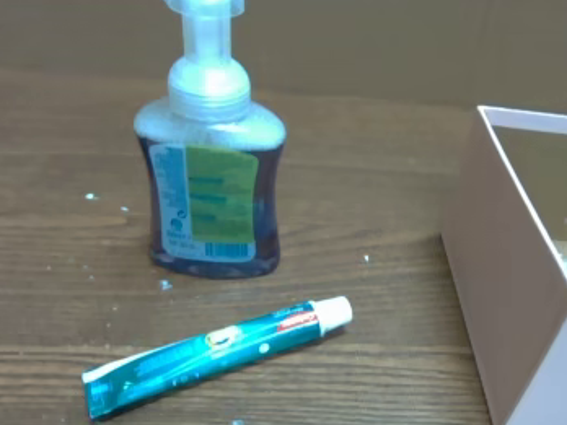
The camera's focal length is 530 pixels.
the teal toothpaste tube longest visible dimension	14.6 cm
the teal toothpaste tube range from camera	26.4 cm
width of the teal toothpaste tube	2.2 cm
